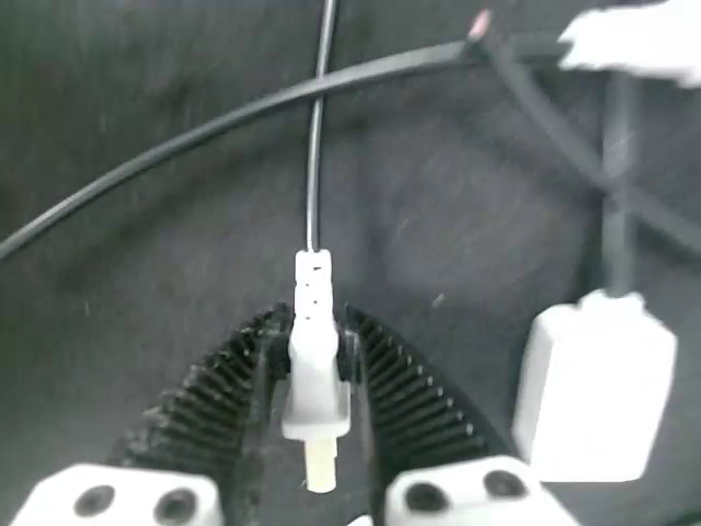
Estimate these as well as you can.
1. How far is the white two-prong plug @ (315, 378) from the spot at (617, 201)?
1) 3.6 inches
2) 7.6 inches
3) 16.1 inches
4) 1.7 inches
1)
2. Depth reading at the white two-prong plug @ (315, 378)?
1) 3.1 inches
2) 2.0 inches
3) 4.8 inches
3)
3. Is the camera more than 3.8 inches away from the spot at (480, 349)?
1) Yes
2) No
1)
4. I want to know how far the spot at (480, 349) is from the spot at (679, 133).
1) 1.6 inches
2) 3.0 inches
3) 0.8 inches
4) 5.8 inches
2)
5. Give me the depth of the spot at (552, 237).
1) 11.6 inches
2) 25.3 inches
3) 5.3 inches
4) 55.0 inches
3)
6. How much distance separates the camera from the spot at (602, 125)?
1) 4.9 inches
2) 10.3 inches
1)
